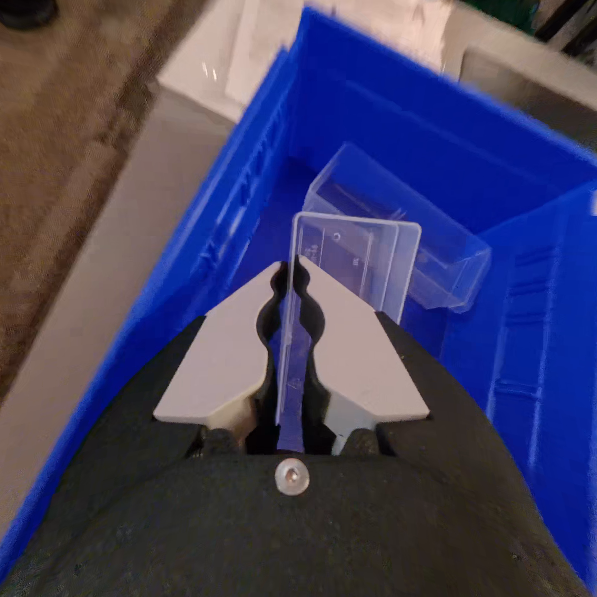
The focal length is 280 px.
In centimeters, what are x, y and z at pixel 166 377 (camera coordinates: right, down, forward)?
(-3.5, 2.1, 7.3)

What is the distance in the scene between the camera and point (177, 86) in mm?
232

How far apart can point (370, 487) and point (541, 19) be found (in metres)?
2.89

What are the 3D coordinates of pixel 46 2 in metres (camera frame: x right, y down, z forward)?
(-1.044, -1.223, 1.077)

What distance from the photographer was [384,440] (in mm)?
62

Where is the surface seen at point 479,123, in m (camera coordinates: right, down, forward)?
(0.110, -0.107, 0.170)

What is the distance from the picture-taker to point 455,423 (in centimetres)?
6.5

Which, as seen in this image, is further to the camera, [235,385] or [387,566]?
[235,385]

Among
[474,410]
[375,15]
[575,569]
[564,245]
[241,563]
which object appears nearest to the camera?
[241,563]

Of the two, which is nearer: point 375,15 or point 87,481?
point 87,481

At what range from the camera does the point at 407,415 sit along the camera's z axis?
6.6cm

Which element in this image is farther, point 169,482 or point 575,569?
point 575,569

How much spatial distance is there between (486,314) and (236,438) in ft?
0.69

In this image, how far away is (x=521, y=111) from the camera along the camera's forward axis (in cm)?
31.8

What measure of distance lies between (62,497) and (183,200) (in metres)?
0.21

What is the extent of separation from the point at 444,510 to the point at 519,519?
15mm

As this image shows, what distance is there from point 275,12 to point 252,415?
0.37 metres

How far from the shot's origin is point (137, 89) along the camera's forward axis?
3.766 feet

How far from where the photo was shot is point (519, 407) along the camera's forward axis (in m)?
0.17

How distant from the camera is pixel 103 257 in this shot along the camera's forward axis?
0.20 metres

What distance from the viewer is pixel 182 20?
49.51 inches

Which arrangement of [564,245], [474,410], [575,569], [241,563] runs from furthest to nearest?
[564,245]
[575,569]
[474,410]
[241,563]

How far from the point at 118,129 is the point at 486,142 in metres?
1.40
